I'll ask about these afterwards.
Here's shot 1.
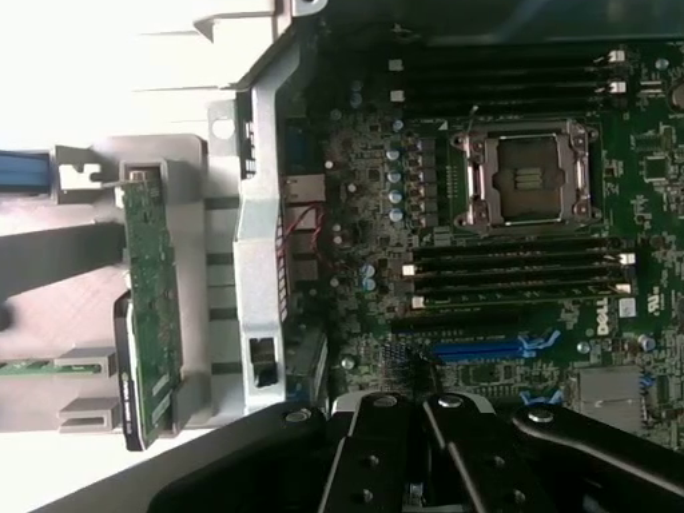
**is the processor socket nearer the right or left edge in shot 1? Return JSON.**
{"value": "right"}

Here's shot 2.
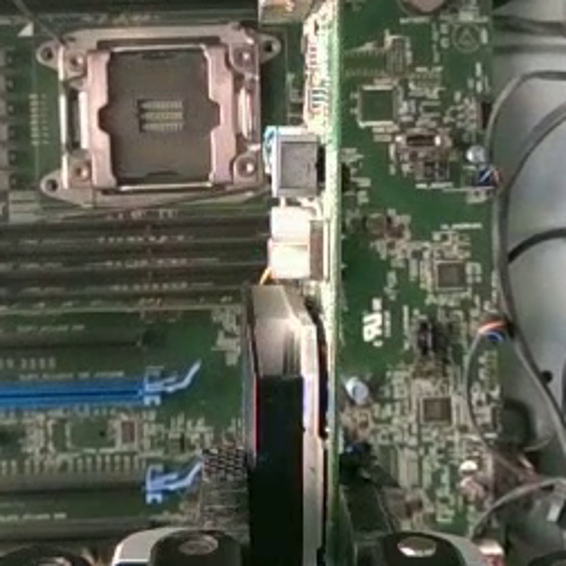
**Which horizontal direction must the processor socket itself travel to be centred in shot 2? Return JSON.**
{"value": "right"}

